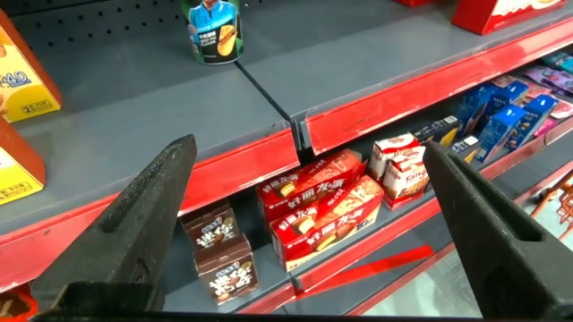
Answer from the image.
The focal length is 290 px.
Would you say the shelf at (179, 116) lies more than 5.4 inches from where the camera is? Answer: yes
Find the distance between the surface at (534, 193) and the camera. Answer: 114.1 centimeters
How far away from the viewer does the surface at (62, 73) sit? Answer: 37.6 centimeters
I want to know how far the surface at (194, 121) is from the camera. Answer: 30.6 centimeters
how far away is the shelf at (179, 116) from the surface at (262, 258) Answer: 41.0 centimeters
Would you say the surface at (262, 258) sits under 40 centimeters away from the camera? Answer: no
